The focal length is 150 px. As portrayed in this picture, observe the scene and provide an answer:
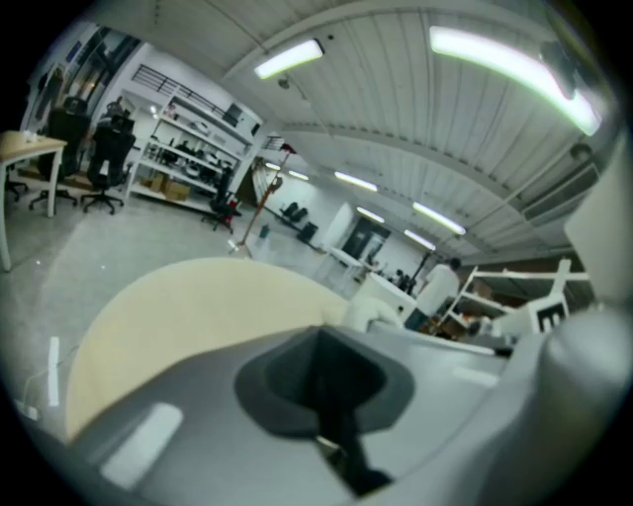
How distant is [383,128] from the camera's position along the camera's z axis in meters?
1.781

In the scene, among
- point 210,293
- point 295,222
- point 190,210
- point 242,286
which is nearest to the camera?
point 210,293

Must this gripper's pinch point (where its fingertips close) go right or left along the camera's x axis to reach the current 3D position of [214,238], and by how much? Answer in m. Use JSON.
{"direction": "left", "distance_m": 1.709}

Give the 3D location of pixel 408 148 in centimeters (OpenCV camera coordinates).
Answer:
(133.7, -154.6, 172.5)

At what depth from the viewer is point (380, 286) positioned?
0.421 m

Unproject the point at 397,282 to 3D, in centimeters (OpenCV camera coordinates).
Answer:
(219.6, 81.8, 382.5)

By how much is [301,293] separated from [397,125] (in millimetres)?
2484

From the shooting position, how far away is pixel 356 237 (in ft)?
16.343

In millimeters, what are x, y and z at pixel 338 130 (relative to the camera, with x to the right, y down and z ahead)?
(377, -2276, 2290)

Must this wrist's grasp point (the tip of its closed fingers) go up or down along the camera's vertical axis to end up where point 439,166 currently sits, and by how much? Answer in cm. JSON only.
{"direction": "up", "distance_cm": 126.9}

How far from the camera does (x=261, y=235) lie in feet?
11.008

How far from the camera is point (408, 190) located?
294.9 cm

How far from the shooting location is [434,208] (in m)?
2.872

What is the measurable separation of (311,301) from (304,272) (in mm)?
2424

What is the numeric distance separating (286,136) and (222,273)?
156.12 inches

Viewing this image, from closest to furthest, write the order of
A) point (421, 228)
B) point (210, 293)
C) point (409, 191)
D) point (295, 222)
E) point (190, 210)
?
point (210, 293) < point (190, 210) < point (409, 191) < point (421, 228) < point (295, 222)

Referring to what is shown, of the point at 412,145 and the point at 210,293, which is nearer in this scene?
the point at 210,293

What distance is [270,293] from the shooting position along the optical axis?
0.510m

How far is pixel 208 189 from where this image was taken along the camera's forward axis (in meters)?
2.387

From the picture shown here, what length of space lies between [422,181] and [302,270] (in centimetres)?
300.8

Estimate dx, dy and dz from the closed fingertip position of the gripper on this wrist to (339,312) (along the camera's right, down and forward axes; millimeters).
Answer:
(86, 211, 513)

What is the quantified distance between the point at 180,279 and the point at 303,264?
120.68 inches

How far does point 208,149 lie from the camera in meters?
2.114

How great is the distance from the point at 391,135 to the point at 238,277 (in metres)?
2.739

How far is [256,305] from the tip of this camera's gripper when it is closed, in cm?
37.3

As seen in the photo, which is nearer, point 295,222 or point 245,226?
point 245,226

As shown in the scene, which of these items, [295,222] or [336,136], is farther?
[295,222]
